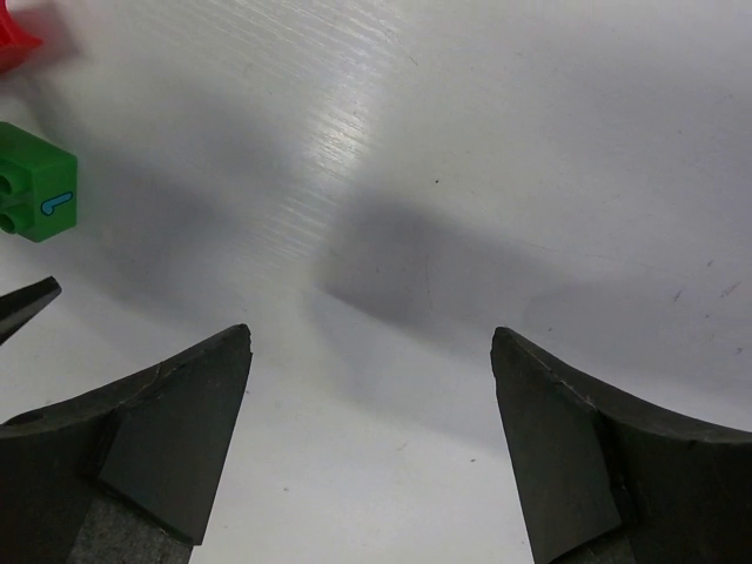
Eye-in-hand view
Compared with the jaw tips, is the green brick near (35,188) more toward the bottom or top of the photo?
The green brick near (35,188) is closer to the top edge than the jaw tips.
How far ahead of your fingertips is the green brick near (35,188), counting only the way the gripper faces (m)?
The green brick near (35,188) is 0.046 m ahead.
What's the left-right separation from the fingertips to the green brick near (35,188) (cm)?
11.9 cm left or so.
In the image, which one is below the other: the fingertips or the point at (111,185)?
The fingertips appear below the point at (111,185) in the image.
